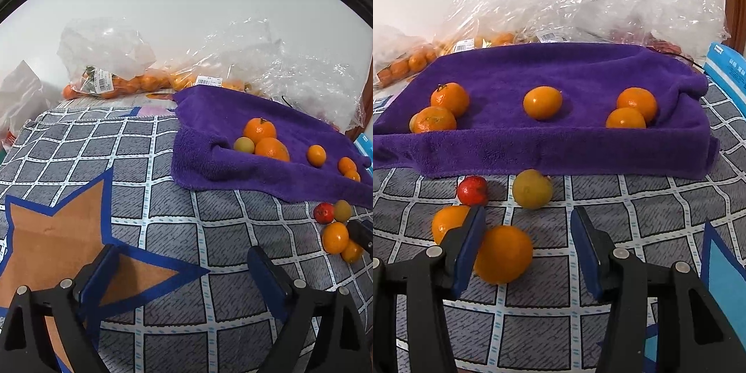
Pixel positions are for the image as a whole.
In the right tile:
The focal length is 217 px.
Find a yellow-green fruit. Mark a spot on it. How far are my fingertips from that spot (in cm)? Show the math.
Where the fingertips would meet: at (530, 215), depth ≈ 12.9 cm
Yellow-green fruit: at (532, 189), depth ≈ 13.9 cm
Ahead = object depth − fingertip depth = 13.9 − 12.9 = 1.0 cm
Right of the fingertips ≈ 0.2 cm
Down from the fingertips ≈ -1.5 cm
Distance = √(ahead² + right² + down²) = √(1.0² + 0.2² + (-1.5)²) = 1.8 cm
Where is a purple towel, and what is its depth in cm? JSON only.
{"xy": [524, 142], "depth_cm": 15.2}
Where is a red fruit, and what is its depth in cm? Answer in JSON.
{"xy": [472, 190], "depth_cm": 14.4}
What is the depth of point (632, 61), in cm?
23.3
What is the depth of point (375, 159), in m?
0.182
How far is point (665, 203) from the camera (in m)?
0.132
